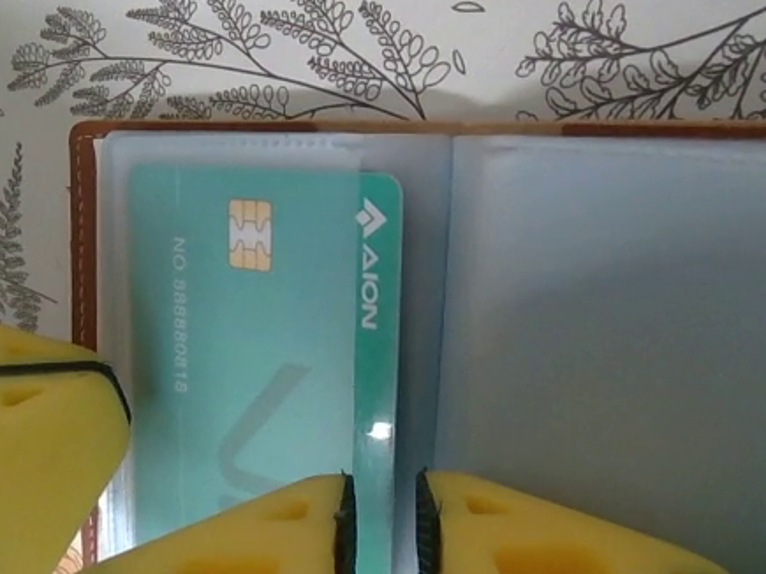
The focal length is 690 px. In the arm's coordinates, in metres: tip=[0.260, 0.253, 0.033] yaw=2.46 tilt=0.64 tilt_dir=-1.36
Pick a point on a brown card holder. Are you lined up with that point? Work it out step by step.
Brown card holder: pixel (83, 226)
Going straight down, the gripper lands at: (411, 485)
Gap right in the image ≈ -0.074 m
Gap up in the image ≈ 0.037 m
Image right, in the arm's axes = (cos(yaw), sin(yaw)) = (cos(2.46), sin(2.46)) = (-0.777, 0.630)
Image up, in the arm's axes = (-sin(yaw), cos(yaw)) = (-0.630, -0.777)
Move = gap right × image right + gap up × image up = -0.074 × (-0.777, 0.630) + 0.037 × (-0.630, -0.777) = (0.034, -0.075) m
New position = tip + move = (0.260, 0.253) + (0.034, -0.075) = (0.294, 0.178) m
Length of the move = √(0.034² + (-0.075)²) = 0.082 m
Lined up (within 0.02 m)? 0.082 ≥ 0.02, so no
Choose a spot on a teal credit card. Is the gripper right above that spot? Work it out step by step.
Teal credit card: pixel (268, 349)
Going straight down, the gripper lands at: (411, 485)
Gap right in the image ≈ -0.024 m
Gap up in the image ≈ 0.018 m
Image right, in the arm's axes = (cos(yaw), sin(yaw)) = (cos(2.46), sin(2.46)) = (-0.777, 0.630)
Image up, in the arm's axes = (-sin(yaw), cos(yaw)) = (-0.630, -0.777)
Move = gap right × image right + gap up × image up = -0.024 × (-0.777, 0.630) + 0.018 × (-0.630, -0.777) = (0.007, -0.029) m
New position = tip + move = (0.260, 0.253) + (0.007, -0.029) = (0.267, 0.224) m
Length of the move = √(0.007² + (-0.029)²) = 0.030 m
Lined up (within 0.02 m)? 0.030 ≥ 0.02, so no
